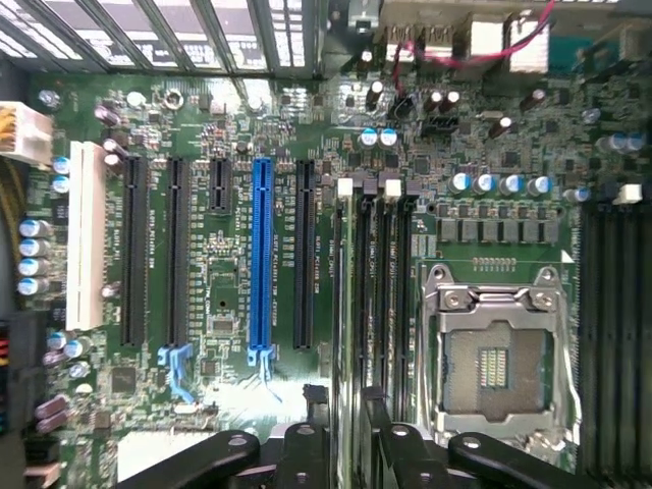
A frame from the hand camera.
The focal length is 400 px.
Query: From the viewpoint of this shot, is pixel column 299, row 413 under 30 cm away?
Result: Yes.
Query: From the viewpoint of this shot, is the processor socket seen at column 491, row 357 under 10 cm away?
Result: No.
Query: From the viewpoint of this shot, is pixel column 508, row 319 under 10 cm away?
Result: No.
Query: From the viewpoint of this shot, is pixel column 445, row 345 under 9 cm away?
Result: No.
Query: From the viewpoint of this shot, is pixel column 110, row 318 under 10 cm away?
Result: No.
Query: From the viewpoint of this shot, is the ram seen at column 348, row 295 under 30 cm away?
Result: Yes.
